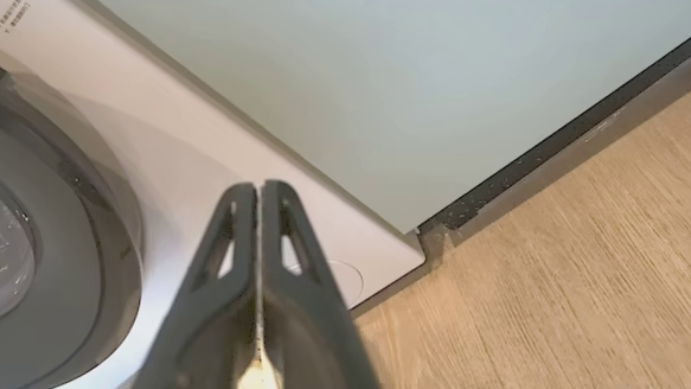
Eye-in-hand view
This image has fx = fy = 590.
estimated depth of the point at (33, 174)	42.5 cm
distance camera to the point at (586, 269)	59.4 cm
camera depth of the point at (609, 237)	59.5 cm
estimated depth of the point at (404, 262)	66.5 cm
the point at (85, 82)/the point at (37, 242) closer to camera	The point at (85, 82)
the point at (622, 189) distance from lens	61.2 cm
